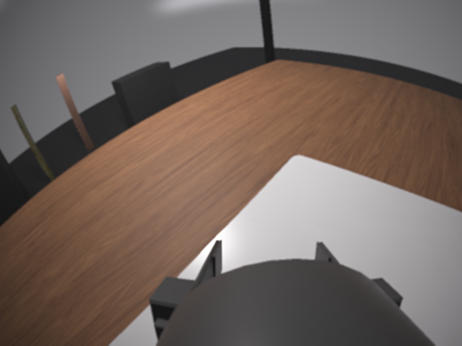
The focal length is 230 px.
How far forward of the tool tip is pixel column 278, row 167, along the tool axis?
221 mm
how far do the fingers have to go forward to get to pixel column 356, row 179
174 mm
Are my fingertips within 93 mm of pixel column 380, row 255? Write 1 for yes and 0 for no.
0
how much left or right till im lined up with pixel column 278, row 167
27 mm to the right
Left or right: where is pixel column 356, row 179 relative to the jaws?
right
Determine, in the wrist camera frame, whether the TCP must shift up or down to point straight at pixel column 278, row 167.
up
